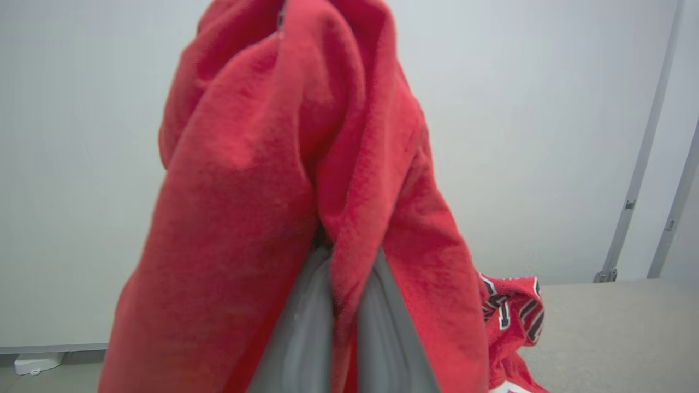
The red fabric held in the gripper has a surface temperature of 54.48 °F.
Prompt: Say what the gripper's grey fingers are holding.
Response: A piece of red fabric.

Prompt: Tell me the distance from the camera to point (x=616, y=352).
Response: About 35.1 centimeters.

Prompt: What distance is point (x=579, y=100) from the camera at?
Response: About 76.2 centimeters.

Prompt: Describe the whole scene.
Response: A large piece of red fabric hangs over the grey fingers of a gripper, filling the middle of the view. Behind it is a plain pale wall or panel, with grey strips at the right. At the lower right, more red fabric with black and white markings lies on a pale surface.

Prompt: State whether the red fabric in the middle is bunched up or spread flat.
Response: Bunched up.

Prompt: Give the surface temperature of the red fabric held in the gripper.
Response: The red fabric's surface temperature is 54.48 °F.

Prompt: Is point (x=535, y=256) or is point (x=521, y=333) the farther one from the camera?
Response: Point (x=535, y=256).

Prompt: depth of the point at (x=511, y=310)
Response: About 23.7 centimeters.

